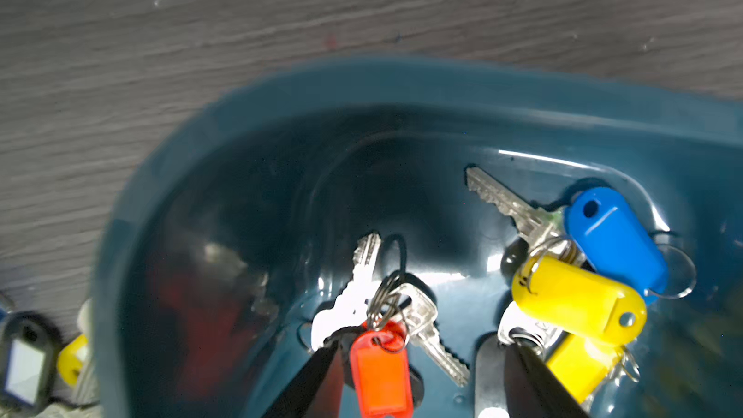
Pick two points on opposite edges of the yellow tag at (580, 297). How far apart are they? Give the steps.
True size ~ 2.1 cm
Edges: (567, 331), (590, 272)
Size in the image = sqrt((590 - 567)**2 + (331 - 272)**2) = 63 px
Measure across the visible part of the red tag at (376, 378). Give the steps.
True size ~ 2.1 cm
Edges: (353, 381), (409, 375)
Size in the image = sqrt((409 - 353)**2 + (381 - 375)**2) = 56 px
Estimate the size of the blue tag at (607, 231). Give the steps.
True size ~ 4.8 cm
Edges: (581, 194), (656, 299)
Size in the image = sqrt((656 - 581)**2 + (299 - 194)**2) = 129 px
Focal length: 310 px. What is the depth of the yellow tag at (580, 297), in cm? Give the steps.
Distance from the camera = focal length * true size / size in the image = 310 * 2.1 / 63 = 10.3 cm
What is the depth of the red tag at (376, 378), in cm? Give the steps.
Distance from the camera = focal length * true size / size in the image = 310 * 2.1 / 56 = 11.6 cm
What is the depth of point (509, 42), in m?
0.099
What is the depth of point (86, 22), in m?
0.096
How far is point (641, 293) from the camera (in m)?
0.107
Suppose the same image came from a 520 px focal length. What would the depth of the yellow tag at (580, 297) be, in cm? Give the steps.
Distance from the camera = focal length * true size / size in the image = 520 * 2.1 / 63 = 17.3 cm
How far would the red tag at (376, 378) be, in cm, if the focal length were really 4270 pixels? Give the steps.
Distance from the camera = focal length * true size / size in the image = 4270 * 2.1 / 56 = 160.1 cm
